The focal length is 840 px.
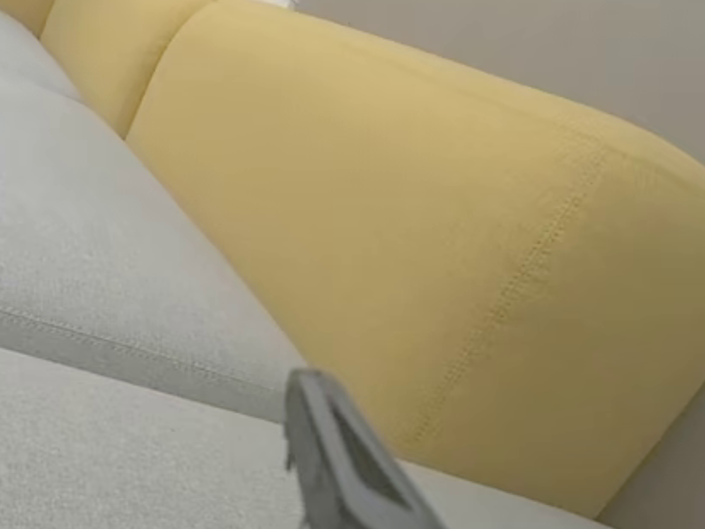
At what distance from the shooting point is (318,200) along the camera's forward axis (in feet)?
3.436

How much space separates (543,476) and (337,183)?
0.392m

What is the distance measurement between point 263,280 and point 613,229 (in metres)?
0.424

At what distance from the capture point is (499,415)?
0.844m

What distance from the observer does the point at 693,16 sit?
1156 mm

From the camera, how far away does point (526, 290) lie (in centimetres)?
80.7

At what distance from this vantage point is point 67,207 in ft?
2.730

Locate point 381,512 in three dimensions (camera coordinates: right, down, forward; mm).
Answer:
(3, 24, 82)

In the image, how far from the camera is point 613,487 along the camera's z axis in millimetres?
967

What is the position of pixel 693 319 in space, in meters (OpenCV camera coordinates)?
(0.310, 0.056, 0.897)

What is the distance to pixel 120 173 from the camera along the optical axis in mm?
1156

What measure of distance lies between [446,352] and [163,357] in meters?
0.269

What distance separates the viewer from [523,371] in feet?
2.723

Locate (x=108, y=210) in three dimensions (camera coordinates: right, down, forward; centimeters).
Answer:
(-26.9, -6.2, 91.6)

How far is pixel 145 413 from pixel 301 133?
697 millimetres

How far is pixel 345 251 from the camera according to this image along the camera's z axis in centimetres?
97.0
